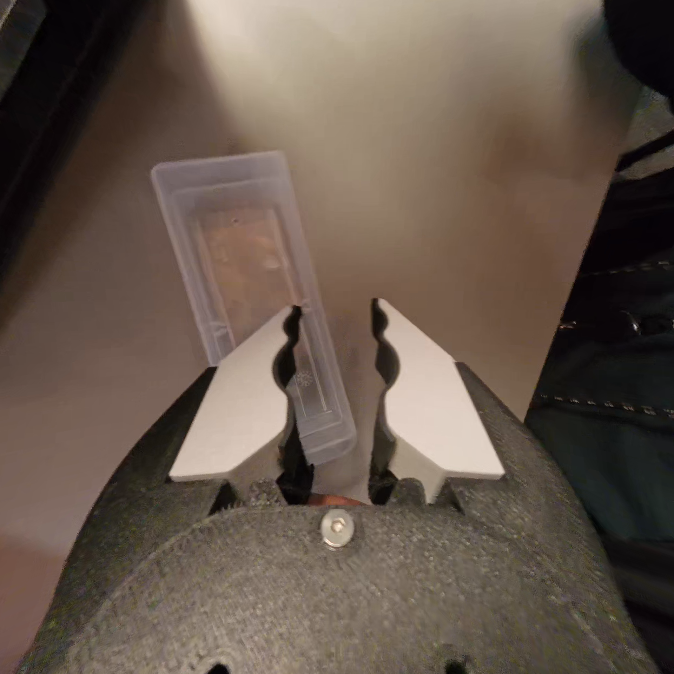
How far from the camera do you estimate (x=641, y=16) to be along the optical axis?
186 mm

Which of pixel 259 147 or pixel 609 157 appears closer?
pixel 259 147

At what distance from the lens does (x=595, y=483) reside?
23.9 centimetres

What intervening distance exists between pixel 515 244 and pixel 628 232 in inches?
6.12

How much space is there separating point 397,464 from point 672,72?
333 mm

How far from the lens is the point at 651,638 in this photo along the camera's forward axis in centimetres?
18.7

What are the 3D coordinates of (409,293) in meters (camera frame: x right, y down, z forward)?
(0.048, -0.029, 0.188)

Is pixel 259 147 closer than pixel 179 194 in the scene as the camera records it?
No

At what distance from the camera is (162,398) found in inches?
6.13

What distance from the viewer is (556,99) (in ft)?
0.698

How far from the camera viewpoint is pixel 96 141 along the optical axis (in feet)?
0.481

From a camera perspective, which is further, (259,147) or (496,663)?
(259,147)

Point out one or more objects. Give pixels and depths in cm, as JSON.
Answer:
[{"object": "pale tabletop", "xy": [401, 109], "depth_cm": 18.5}]

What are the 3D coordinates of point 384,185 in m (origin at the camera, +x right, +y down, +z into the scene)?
(0.031, -0.098, 0.183)

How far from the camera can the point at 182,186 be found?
0.455ft

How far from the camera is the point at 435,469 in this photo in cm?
6.4

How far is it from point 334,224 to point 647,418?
287mm

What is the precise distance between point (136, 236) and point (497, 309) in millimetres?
232
